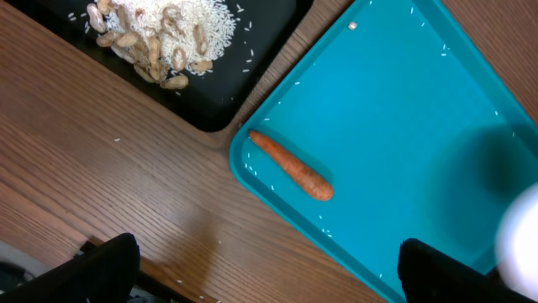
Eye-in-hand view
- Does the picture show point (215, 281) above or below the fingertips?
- Below
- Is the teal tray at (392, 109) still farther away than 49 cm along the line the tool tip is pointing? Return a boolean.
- False
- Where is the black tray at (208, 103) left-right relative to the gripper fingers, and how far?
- 7 cm to the left
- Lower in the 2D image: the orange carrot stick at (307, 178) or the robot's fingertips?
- The robot's fingertips
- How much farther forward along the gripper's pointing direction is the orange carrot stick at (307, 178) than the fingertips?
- 20 cm
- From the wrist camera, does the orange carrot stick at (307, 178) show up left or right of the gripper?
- Right
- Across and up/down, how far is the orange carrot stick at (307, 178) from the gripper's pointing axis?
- 4 cm to the right / 9 cm down
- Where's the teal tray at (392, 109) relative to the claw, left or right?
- Right
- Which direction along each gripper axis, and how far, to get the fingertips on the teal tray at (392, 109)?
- 15 cm to the right / 3 cm down / 26 cm forward
